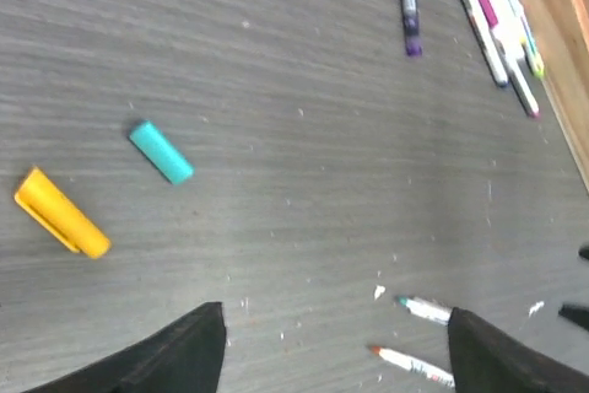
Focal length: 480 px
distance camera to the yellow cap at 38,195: 7.4 inches
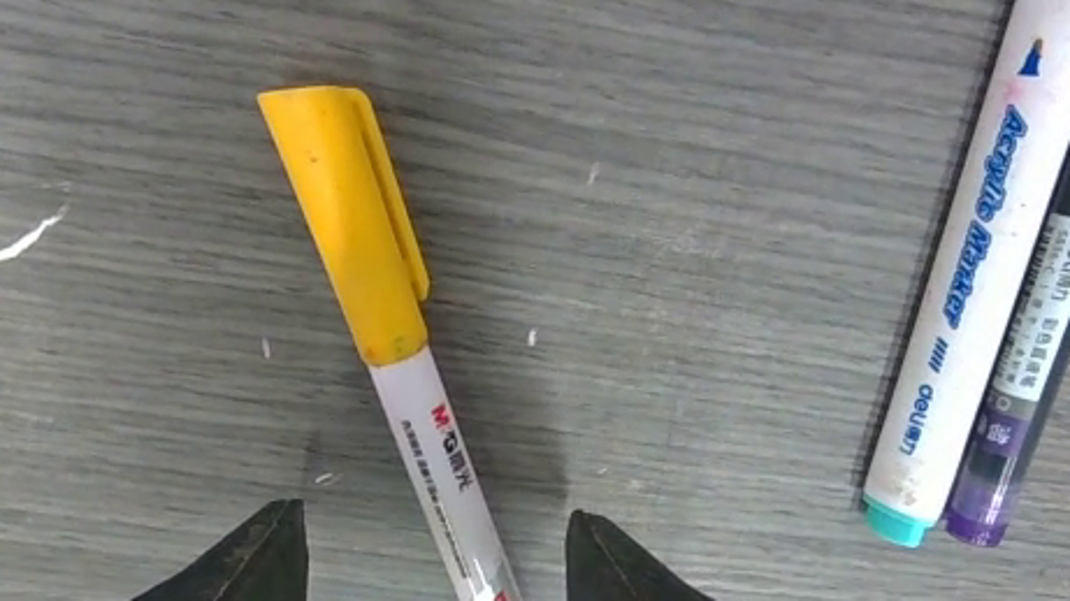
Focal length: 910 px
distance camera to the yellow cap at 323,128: 4.8 inches
